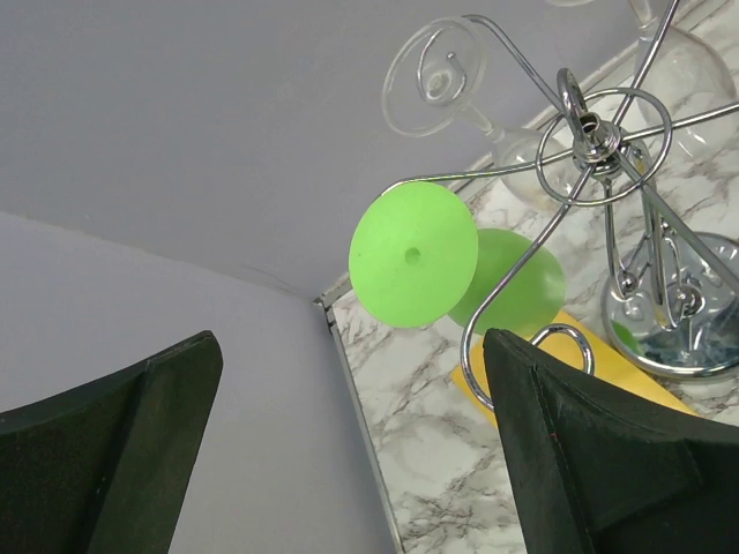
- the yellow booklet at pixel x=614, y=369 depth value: 45cm.
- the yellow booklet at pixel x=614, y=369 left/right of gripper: Right.
